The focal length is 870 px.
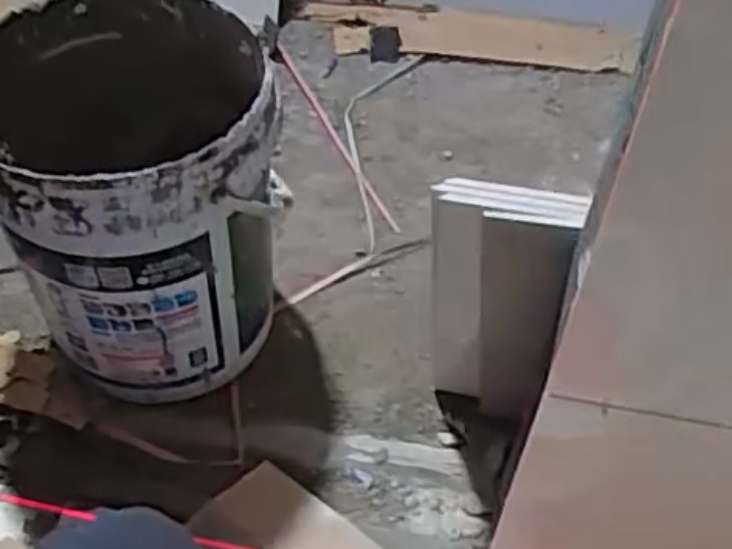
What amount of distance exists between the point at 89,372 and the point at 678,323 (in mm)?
612

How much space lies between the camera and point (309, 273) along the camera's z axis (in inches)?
43.79

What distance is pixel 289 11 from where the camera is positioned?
140.4 centimetres

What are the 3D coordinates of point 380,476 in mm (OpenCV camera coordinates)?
(16, 215, 923)

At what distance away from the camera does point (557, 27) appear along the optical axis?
133.2 cm

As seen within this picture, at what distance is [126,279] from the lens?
811 mm

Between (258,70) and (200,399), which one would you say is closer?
(258,70)

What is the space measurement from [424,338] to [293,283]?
19.4 cm

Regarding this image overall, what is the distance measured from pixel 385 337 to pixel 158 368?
28.2 centimetres

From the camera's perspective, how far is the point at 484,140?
1.235 metres

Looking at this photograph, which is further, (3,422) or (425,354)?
(425,354)

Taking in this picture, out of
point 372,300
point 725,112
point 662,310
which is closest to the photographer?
point 725,112

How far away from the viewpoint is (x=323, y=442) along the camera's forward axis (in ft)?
3.103

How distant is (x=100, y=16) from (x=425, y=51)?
0.581m

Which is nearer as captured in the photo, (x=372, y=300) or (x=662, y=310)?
(x=662, y=310)

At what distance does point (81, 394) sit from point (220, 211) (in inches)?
12.67

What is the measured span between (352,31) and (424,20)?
11.3 cm

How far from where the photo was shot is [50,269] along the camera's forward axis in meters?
0.811

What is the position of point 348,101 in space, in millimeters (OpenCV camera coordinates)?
(-27, -259, 1301)

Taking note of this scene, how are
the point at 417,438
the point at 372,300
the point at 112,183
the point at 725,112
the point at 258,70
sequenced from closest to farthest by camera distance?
1. the point at 725,112
2. the point at 112,183
3. the point at 258,70
4. the point at 417,438
5. the point at 372,300

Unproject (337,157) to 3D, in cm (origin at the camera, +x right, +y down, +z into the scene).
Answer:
(-4.1, -16.9, 124.7)

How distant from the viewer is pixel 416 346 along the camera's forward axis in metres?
1.036

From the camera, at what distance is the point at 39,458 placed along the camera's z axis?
0.925 metres
